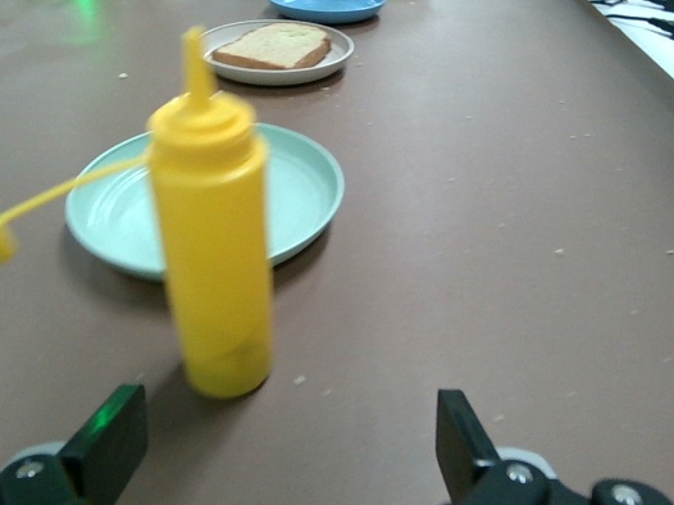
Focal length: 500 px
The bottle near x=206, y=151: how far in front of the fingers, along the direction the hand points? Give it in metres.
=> Roughly 0.016 m
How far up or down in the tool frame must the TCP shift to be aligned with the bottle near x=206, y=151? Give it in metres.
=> Up by 0.081 m
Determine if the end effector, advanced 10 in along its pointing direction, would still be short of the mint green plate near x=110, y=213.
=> No
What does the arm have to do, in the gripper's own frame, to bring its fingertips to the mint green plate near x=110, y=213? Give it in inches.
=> Left by 5.7 in, up by 1.6 in, forward by 8.0 in
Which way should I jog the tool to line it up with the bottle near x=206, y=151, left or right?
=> Left
